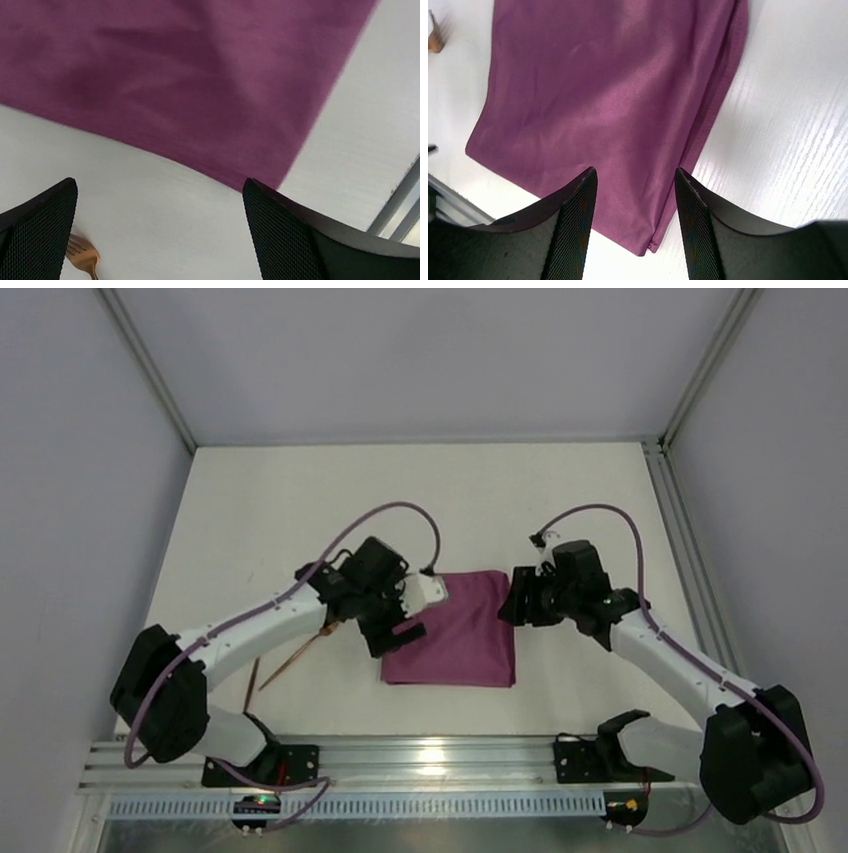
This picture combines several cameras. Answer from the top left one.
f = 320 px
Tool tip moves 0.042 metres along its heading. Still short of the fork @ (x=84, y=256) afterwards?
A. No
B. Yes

A

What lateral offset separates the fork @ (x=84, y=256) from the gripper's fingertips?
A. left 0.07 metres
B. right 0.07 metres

A

